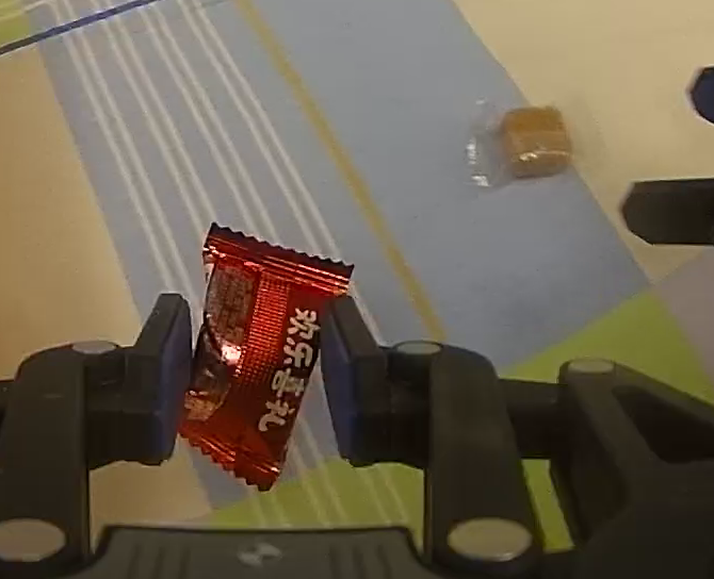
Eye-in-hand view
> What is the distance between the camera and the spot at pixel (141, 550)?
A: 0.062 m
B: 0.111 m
A: 0.062 m
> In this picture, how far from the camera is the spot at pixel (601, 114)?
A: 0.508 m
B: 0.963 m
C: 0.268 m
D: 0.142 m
C: 0.268 m
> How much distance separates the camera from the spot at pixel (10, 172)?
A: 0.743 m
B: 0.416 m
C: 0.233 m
C: 0.233 m
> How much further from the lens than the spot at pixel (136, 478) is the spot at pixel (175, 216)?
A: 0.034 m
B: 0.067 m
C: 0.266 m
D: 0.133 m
A: 0.034 m
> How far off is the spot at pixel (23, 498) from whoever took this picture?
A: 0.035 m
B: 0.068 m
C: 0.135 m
B: 0.068 m
